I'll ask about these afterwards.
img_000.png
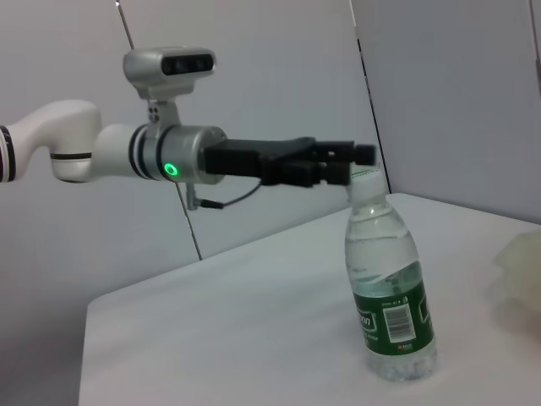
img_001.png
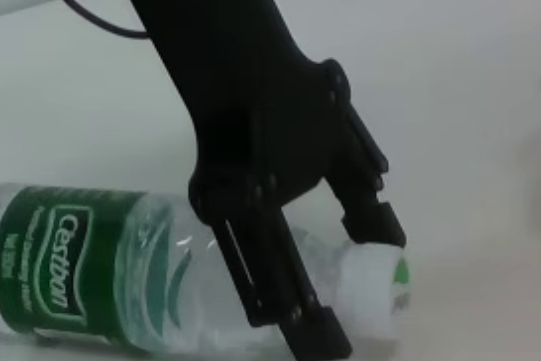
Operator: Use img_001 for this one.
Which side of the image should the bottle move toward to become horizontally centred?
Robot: Right.
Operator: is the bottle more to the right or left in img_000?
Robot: Right.
